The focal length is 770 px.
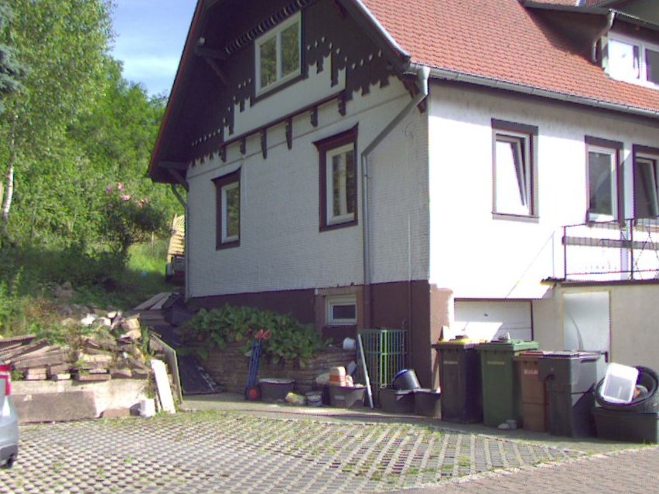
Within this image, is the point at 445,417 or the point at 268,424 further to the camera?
the point at 445,417

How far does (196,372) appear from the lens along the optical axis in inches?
527

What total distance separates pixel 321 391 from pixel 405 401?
4.46 feet

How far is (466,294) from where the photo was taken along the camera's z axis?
1224cm

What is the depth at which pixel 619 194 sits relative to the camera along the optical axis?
47.8 ft

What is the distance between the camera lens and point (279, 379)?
39.0ft

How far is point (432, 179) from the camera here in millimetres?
11870

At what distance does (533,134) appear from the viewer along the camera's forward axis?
13317 mm

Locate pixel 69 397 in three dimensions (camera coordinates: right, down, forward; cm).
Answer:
(-352, 196, 999)

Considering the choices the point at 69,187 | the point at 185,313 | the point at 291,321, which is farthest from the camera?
the point at 69,187

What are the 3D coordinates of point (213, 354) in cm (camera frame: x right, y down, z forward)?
(-212, 188, 1374)

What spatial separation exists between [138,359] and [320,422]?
3216mm

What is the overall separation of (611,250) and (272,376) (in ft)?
21.1

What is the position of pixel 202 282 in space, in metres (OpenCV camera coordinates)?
(-3.03, 0.80, 17.94)

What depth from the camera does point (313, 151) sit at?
14.4m

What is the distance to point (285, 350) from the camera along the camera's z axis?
1254 cm

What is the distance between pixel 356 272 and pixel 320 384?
2.18m

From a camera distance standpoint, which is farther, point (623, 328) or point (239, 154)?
point (239, 154)

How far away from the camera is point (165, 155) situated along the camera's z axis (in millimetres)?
18450

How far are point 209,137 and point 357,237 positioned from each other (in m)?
6.16

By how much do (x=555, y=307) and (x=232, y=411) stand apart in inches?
235

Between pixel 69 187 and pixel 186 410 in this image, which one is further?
pixel 69 187

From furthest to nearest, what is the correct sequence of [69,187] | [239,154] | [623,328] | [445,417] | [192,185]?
1. [69,187]
2. [192,185]
3. [239,154]
4. [623,328]
5. [445,417]
